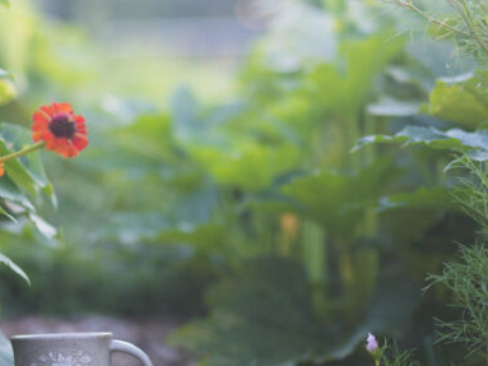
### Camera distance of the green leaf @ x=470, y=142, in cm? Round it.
98

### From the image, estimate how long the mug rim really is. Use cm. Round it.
9

